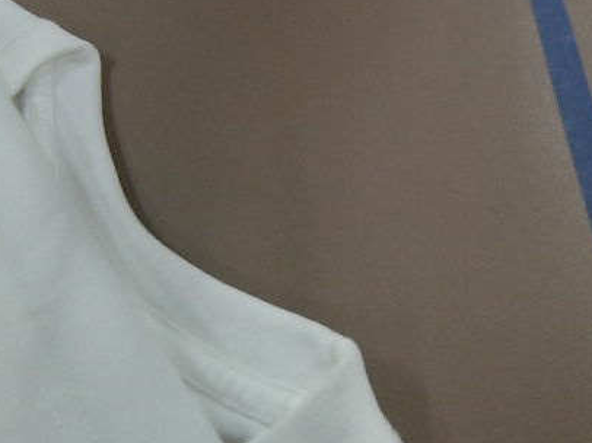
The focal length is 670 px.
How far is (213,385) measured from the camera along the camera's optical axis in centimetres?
18.0

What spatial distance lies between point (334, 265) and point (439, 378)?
0.137ft

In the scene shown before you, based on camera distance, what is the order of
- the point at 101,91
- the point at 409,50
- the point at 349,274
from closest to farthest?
the point at 349,274
the point at 409,50
the point at 101,91

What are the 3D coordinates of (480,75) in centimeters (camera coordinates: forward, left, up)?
(20.4, -5.7, 4.5)

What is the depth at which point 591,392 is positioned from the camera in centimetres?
15.8

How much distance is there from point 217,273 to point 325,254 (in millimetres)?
32

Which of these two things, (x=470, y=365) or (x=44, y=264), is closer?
(x=470, y=365)

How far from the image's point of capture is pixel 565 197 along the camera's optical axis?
18.0 cm

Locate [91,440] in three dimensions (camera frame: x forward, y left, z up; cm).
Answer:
(17.4, 5.0, -5.4)

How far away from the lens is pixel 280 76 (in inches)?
8.77

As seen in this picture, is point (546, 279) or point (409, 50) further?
point (409, 50)

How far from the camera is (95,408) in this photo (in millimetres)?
177

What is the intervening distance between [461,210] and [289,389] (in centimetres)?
6.7

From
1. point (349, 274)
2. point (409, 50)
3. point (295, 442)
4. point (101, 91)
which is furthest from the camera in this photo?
point (101, 91)

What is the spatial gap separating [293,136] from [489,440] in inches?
4.13

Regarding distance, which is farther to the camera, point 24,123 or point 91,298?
point 24,123

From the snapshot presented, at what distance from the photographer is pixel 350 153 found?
0.203 meters

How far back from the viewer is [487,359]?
16.7 cm

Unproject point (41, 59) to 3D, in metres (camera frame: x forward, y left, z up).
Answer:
(0.239, 0.088, 0.057)

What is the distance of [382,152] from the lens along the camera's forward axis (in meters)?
0.200

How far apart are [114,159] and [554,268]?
0.141 m

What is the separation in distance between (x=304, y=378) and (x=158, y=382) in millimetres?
38

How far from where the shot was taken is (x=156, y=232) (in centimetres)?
20.8
